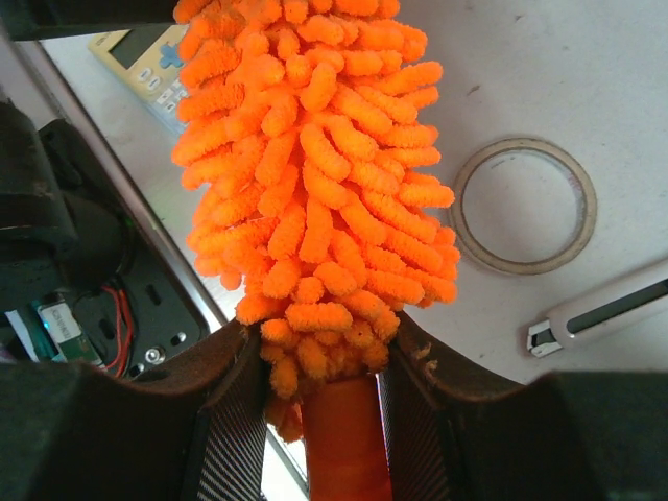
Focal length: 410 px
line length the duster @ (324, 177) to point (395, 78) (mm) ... 44
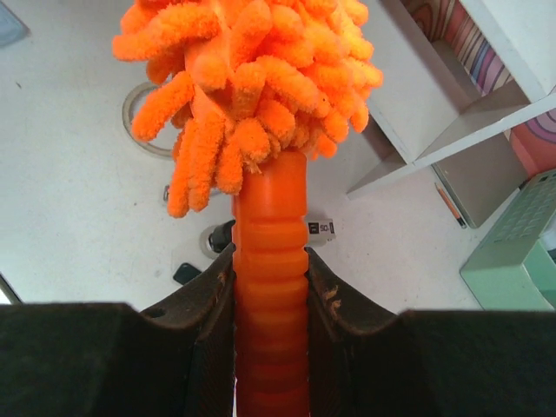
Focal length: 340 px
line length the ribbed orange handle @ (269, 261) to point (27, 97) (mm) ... 356
